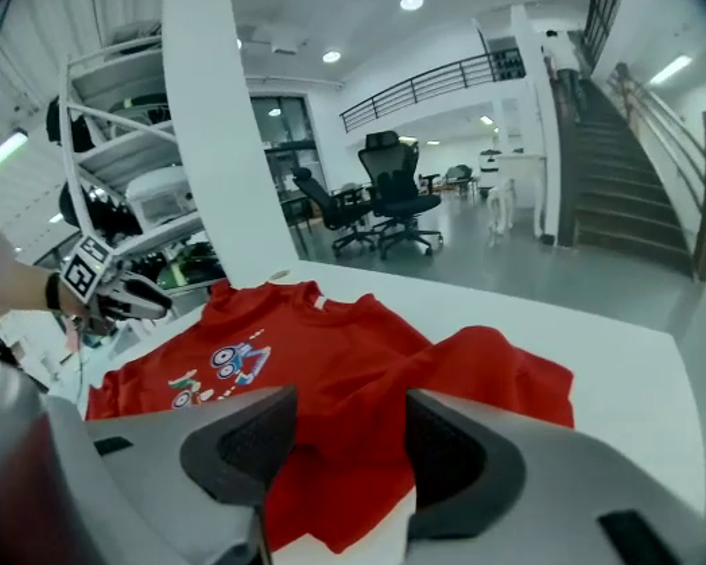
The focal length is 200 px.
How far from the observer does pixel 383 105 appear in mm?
4658

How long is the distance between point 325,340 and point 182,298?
0.93 m

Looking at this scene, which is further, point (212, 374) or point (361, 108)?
point (361, 108)

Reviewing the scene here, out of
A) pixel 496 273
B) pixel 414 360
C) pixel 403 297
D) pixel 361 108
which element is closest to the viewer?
pixel 414 360

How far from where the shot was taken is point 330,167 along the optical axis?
571.5 centimetres

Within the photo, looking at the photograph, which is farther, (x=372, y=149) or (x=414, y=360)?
(x=372, y=149)

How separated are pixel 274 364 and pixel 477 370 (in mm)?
202

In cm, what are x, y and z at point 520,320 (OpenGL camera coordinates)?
(18.7, -4.1, -18.7)

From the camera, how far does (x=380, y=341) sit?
20.3cm

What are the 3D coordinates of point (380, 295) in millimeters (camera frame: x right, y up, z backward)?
(42, -21, -310)

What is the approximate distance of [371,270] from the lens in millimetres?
1727

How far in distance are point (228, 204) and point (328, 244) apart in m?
2.23

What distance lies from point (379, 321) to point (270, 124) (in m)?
6.75

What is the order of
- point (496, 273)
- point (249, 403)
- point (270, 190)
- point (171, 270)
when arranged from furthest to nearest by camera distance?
point (496, 273), point (171, 270), point (270, 190), point (249, 403)

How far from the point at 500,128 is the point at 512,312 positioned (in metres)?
5.49

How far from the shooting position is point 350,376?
0.17m

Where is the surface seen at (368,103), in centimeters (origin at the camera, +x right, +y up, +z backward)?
(45.4, 519.4, -481.1)

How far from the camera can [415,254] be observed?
182.0 centimetres

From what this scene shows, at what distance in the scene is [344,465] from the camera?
4.50 inches

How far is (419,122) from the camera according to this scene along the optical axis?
4395 millimetres

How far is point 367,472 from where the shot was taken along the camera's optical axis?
108 millimetres

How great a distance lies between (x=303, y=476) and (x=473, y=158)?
5579mm

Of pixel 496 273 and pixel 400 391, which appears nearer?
pixel 400 391
